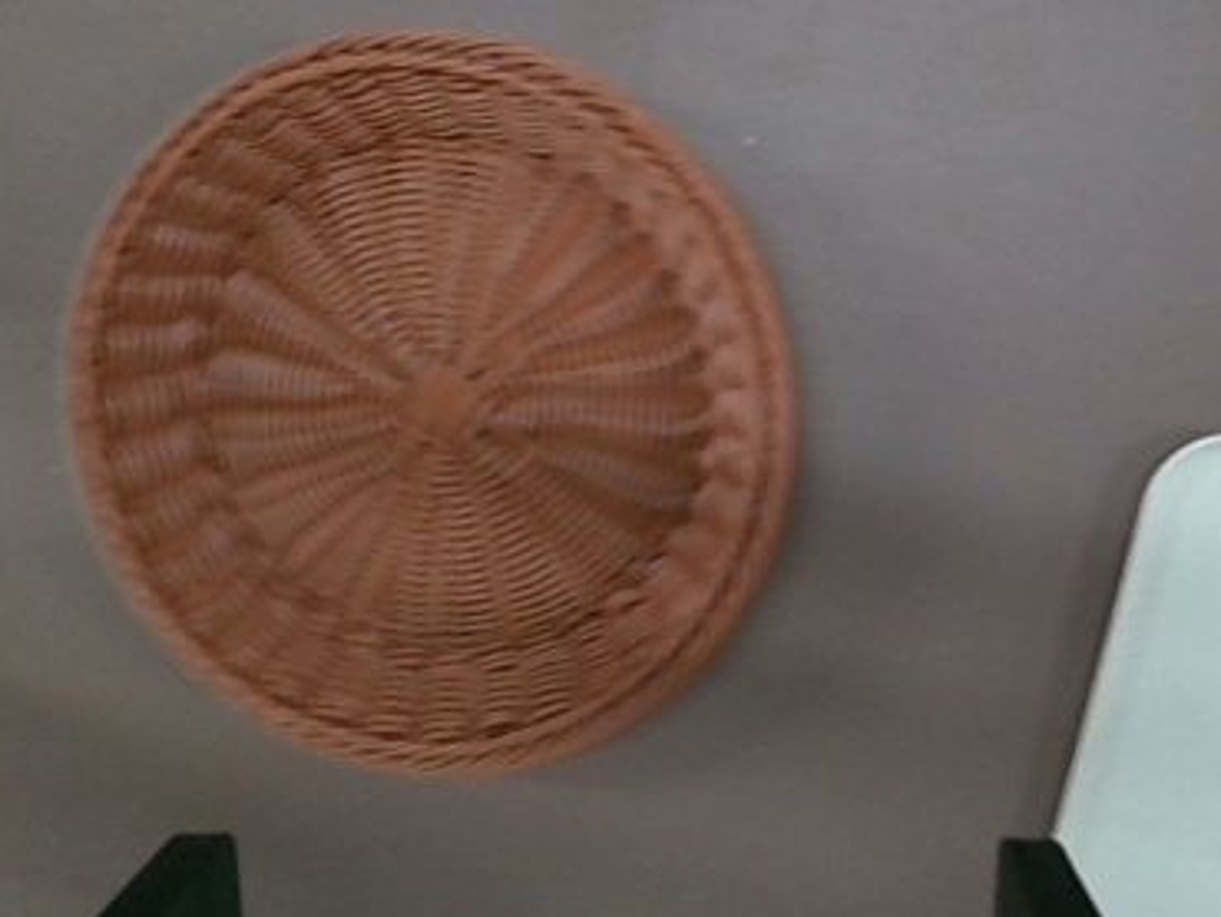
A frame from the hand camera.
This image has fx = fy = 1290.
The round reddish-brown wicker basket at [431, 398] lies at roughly 0.539 metres from the camera.
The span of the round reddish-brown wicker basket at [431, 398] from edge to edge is 0.289 metres.
